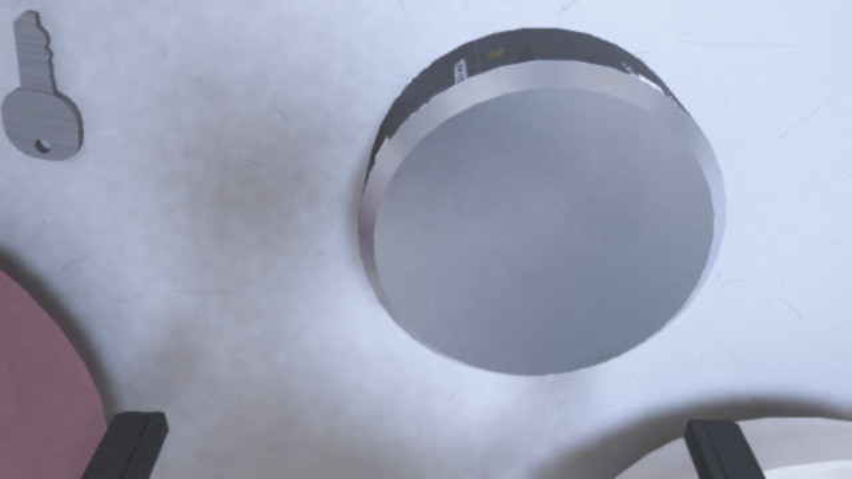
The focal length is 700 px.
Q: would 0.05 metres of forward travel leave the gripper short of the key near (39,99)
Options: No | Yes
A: Yes
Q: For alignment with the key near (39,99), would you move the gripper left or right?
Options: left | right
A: left
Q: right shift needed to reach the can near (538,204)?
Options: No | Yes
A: Yes
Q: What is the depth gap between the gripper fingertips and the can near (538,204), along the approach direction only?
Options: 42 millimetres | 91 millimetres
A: 42 millimetres
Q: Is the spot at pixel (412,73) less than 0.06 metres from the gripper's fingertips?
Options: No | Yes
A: No
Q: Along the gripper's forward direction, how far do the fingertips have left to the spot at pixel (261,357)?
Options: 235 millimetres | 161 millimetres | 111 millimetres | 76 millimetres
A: 76 millimetres
